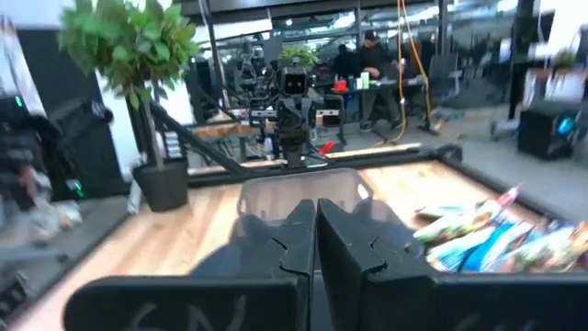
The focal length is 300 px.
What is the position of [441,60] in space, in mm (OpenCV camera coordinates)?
(2211, -1534, 4416)

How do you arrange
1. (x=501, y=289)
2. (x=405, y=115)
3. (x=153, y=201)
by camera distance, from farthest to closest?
(x=405, y=115), (x=153, y=201), (x=501, y=289)

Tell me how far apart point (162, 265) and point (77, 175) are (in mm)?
517

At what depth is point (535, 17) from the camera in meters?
3.45

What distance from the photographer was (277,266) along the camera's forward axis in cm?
6.1

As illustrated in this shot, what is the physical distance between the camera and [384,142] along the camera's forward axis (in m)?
4.12

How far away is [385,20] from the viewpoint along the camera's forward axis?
4.48 meters

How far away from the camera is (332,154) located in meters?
0.90

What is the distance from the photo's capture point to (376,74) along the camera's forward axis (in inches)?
177.49

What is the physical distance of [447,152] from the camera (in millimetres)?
758

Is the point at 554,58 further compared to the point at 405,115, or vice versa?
the point at 405,115

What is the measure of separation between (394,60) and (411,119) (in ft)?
3.09

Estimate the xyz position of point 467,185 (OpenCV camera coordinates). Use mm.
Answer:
(354, 43, 603)

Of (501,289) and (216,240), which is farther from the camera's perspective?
(216,240)

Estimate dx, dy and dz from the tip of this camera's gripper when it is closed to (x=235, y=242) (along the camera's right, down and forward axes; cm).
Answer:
(-10.1, 10.7, 37.1)

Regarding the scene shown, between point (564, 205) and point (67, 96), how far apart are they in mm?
4090

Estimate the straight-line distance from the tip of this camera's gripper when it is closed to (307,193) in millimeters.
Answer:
432

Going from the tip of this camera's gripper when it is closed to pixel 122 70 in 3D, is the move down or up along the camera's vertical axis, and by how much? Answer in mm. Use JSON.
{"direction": "up", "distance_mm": 182}

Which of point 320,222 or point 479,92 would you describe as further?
point 479,92

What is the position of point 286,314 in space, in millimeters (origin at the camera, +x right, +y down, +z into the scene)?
(-1, 18, 35)

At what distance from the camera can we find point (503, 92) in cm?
428.7

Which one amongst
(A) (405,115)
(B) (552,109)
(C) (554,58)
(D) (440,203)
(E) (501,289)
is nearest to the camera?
(E) (501,289)

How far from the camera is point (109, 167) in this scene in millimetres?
3120

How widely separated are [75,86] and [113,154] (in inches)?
30.13

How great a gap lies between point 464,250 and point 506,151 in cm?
367.9

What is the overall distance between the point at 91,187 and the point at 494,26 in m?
5.15

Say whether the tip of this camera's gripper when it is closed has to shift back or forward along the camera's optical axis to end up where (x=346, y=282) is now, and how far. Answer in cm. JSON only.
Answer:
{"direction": "back", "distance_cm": 3.8}
